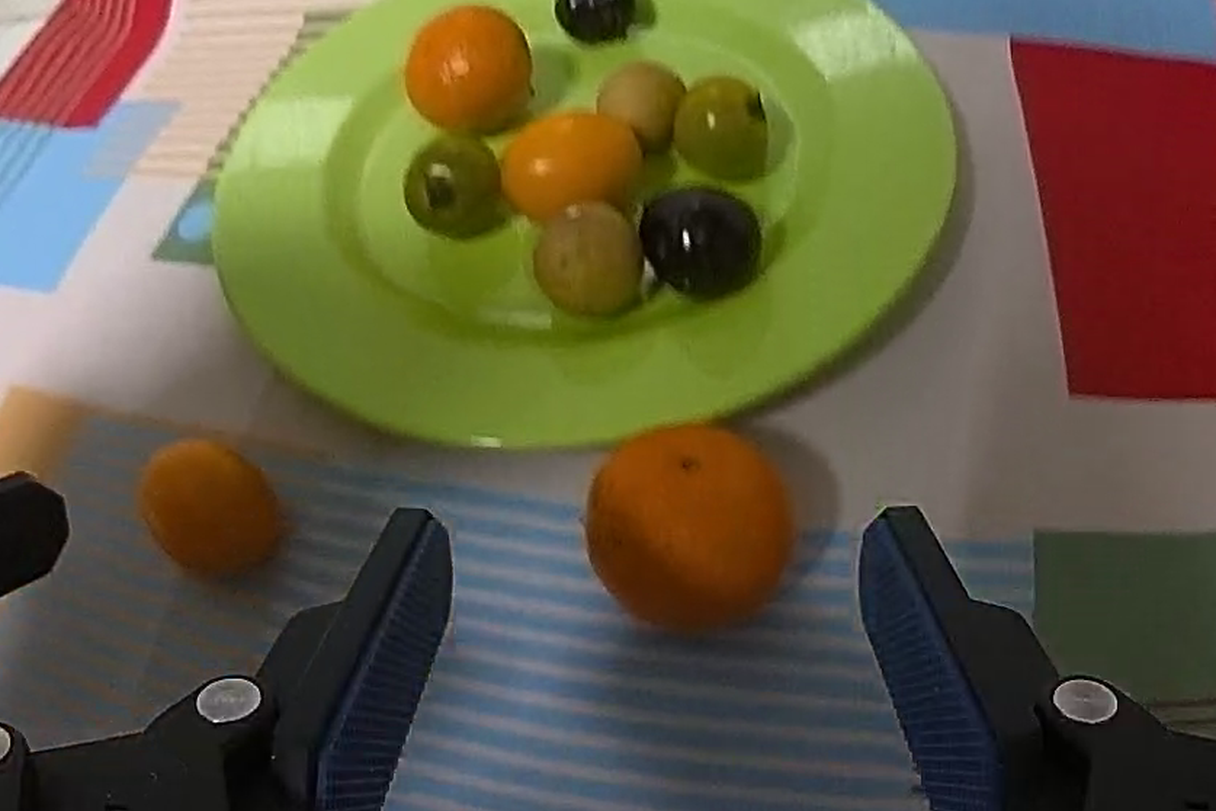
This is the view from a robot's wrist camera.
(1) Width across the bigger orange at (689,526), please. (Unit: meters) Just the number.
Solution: 0.040
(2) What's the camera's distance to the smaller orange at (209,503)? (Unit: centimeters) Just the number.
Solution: 17.5
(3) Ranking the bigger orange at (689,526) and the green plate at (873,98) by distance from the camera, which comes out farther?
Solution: green plate
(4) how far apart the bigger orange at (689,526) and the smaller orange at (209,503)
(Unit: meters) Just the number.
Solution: 0.105
